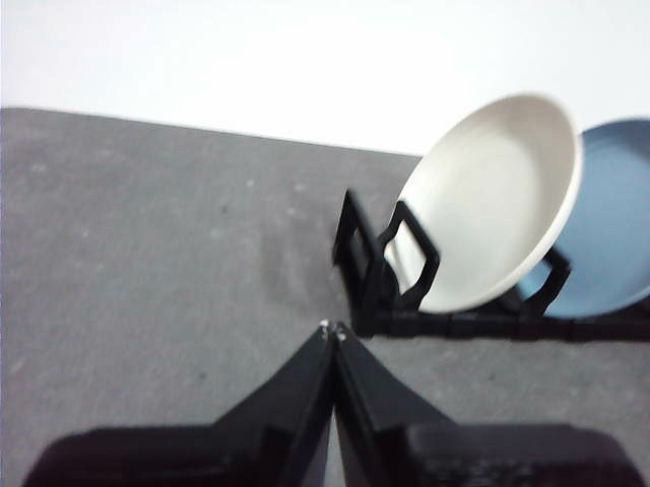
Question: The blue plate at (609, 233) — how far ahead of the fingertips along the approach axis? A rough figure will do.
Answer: 0.28 m in the pointing direction.

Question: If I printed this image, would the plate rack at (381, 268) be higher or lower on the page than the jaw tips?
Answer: The plate rack at (381, 268) is higher in the image.

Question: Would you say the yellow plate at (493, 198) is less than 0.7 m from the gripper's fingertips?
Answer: yes

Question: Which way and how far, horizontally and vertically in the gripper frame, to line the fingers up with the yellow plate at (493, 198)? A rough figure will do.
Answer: Move 0.14 m right and 0.03 m down.

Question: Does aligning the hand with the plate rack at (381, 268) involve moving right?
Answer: yes

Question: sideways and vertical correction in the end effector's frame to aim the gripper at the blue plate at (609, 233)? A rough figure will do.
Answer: It's 0.25 m right and 0.07 m down in the gripper's frame.

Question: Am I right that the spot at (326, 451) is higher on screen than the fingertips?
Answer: No.

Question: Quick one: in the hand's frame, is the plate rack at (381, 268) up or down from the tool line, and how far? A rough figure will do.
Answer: The gripper's vertical error to the plate rack at (381, 268), expressed in its own frame, is 0.07 m down.

